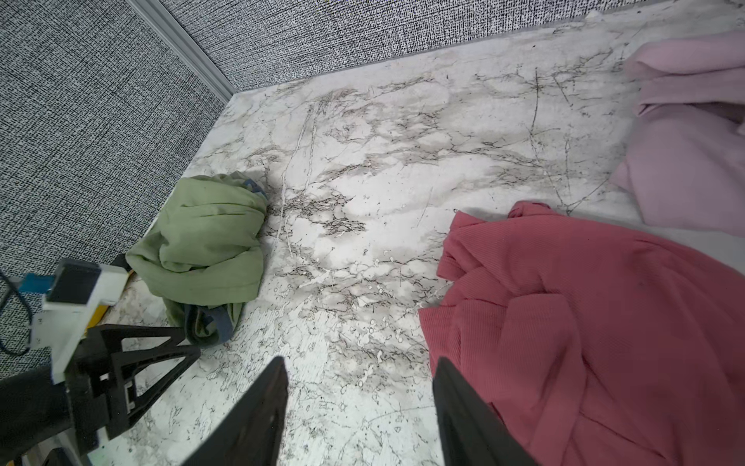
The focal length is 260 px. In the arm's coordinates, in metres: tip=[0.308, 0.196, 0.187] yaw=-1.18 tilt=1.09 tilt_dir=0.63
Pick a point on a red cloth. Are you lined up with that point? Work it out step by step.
Red cloth: pixel (588, 321)
Spot straight below the gripper: (442, 390)
Offset right in the picture: about 0.109 m
Offset up in the picture: about 0.033 m
Picture right, in the arm's axes = (cos(yaw), sin(yaw)) = (cos(-1.18), sin(-1.18)) = (0.381, -0.925)
Picture up, in the arm's axes = (-sin(yaw), cos(yaw)) = (0.925, 0.381)
Move = offset right * picture right + offset up * picture up = 0.109 * (0.381, -0.925) + 0.033 * (0.925, 0.381) = (0.072, -0.088) m
Goal = tip + move = (0.308, 0.196) + (0.072, -0.088) = (0.380, 0.108) m
Distance to move = sqrt(0.072^2 + (-0.088)^2) = 0.114 m
Lined up (within 0.02 m)? 0.114 >= 0.02, so no
